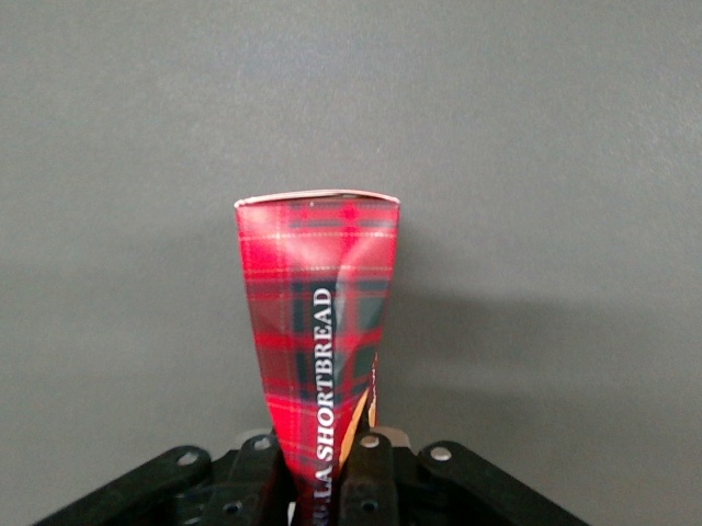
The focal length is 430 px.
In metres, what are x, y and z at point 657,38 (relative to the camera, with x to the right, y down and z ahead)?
(0.142, -0.108, 0.199)

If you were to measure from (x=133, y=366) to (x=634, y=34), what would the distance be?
11.73 inches

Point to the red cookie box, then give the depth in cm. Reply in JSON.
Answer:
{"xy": [318, 329], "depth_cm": 9.7}

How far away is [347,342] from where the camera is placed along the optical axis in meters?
0.099

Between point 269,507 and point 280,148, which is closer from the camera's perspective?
point 269,507

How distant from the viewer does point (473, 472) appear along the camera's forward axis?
0.330 ft

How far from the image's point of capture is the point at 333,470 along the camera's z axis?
10.5cm

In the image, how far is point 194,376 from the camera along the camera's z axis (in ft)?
0.739

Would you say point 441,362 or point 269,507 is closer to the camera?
point 269,507

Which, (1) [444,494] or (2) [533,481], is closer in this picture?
(1) [444,494]

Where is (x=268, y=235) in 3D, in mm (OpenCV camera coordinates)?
(-19, -8, 95)

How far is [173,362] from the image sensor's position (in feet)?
0.735

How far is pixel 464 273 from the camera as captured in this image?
0.215m

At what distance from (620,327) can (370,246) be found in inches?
7.22

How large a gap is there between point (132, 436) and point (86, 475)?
3.6 centimetres

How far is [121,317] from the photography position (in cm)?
22.1

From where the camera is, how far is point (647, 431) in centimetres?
22.6

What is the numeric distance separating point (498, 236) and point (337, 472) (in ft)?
0.484
